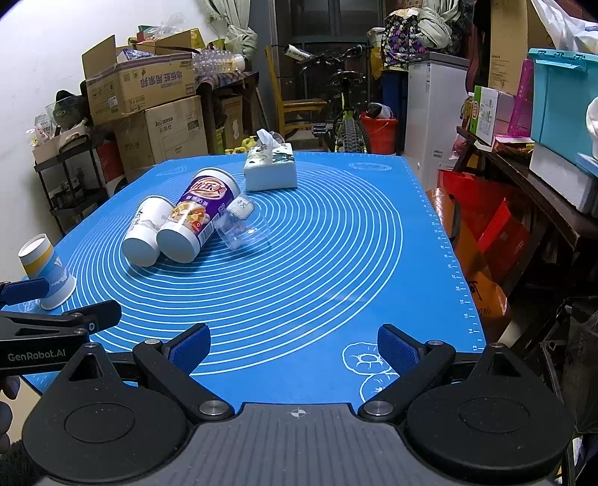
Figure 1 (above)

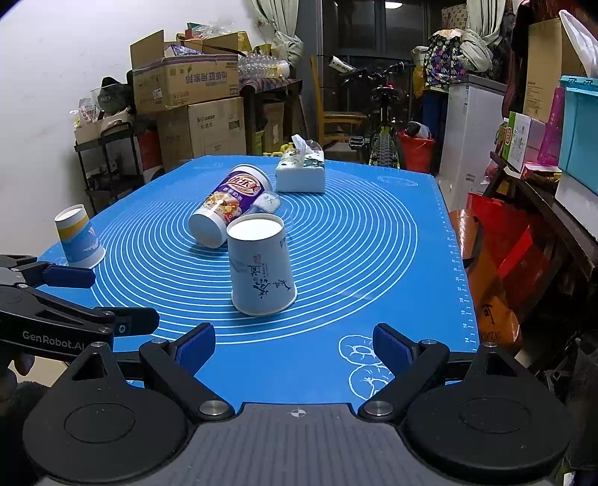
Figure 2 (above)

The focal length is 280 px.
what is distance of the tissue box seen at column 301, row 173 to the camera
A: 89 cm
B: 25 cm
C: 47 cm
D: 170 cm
C
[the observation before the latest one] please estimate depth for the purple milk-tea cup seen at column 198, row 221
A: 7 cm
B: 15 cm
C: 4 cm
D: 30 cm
D
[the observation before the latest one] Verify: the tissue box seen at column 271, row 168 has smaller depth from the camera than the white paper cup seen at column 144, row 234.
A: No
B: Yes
A
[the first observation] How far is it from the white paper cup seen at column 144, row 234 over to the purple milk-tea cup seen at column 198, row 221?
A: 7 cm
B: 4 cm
A
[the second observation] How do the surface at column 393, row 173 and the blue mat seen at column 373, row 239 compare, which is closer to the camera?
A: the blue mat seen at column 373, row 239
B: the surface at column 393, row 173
A
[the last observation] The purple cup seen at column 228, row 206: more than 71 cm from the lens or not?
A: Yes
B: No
B
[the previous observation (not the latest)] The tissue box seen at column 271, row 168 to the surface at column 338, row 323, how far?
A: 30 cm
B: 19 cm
A
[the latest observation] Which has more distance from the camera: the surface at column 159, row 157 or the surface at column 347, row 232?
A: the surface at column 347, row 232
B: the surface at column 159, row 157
B
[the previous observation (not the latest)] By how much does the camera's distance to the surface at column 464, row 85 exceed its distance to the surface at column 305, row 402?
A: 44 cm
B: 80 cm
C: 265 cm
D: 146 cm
B
